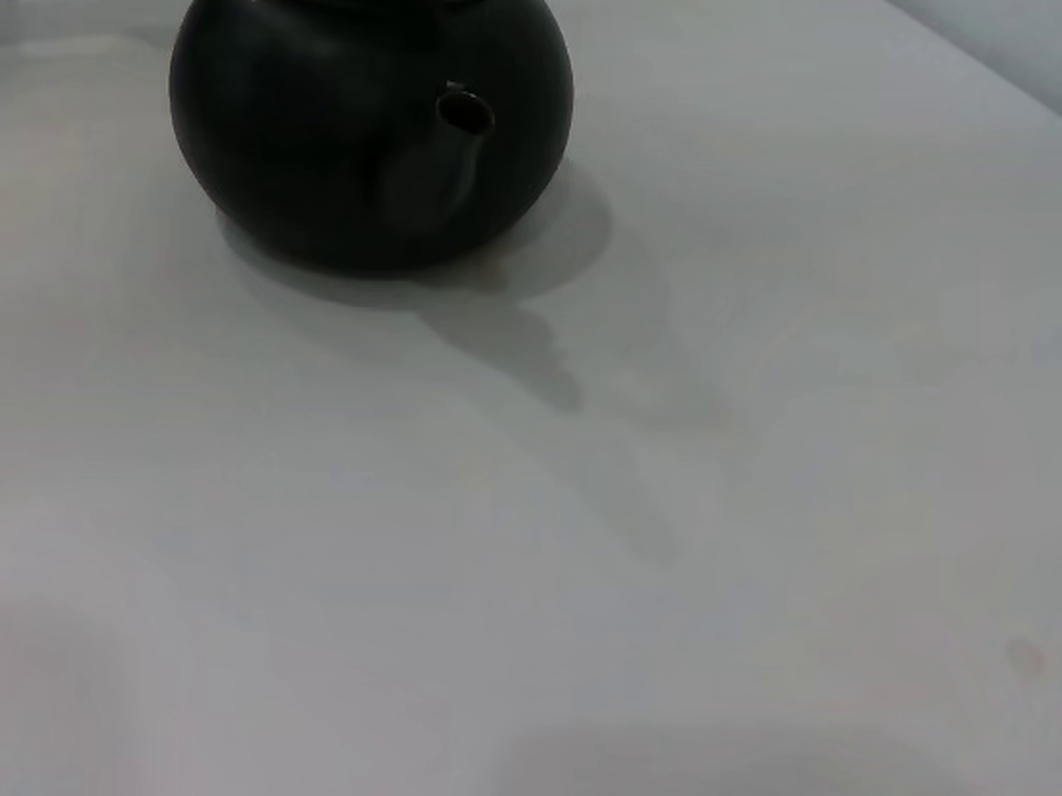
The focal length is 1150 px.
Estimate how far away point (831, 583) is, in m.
0.28
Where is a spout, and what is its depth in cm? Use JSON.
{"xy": [442, 146], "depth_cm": 28.7}
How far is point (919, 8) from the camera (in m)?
0.56
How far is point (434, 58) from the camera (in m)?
0.33
